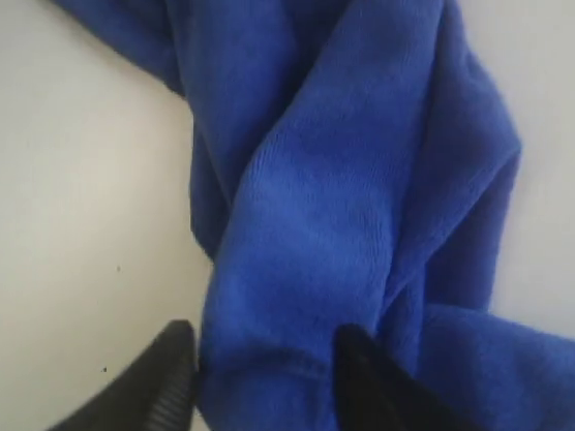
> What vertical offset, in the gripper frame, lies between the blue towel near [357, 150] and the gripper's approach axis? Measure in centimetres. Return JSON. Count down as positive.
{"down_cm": -3.7}
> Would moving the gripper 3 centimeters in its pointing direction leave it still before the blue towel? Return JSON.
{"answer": true}
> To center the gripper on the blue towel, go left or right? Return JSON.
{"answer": "right"}
